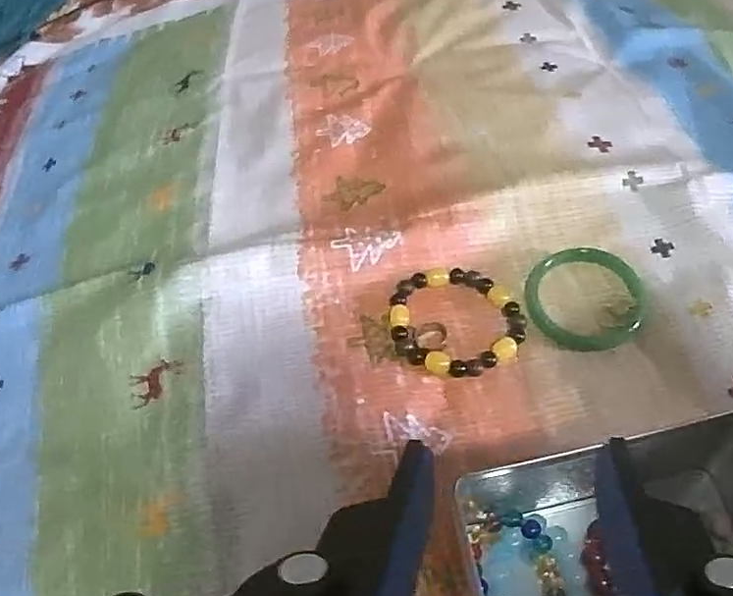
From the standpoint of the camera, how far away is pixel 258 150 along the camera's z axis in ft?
1.51

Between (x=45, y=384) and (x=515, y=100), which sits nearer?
(x=45, y=384)

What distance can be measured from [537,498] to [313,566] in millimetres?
201

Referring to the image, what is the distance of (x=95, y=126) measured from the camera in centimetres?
51.5

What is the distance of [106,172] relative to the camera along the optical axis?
18.44 inches

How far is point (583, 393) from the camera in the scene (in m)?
0.31

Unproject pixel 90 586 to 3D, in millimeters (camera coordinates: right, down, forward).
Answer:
(-153, 144, 268)

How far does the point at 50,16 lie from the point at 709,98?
82.7 cm

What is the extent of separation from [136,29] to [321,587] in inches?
27.91

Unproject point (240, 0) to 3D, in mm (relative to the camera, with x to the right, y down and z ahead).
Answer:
(-162, -338, 632)

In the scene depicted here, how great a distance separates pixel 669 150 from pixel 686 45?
0.20m

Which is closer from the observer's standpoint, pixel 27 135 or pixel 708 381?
pixel 708 381

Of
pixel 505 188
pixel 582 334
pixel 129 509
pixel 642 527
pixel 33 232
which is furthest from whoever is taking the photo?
pixel 33 232

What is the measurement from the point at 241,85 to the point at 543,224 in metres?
0.30

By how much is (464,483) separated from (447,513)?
63 millimetres

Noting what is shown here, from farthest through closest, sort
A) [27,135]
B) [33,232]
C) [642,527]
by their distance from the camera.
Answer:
[27,135], [33,232], [642,527]

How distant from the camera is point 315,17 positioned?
0.58 metres

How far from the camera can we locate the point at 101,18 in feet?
2.21

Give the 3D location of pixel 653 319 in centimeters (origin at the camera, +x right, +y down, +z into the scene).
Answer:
(17.2, 1.3, 33.6)

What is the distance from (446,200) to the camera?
0.39 metres

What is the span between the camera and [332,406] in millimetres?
320

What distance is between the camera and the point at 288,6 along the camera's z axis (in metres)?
0.61

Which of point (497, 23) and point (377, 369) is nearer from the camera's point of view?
point (377, 369)
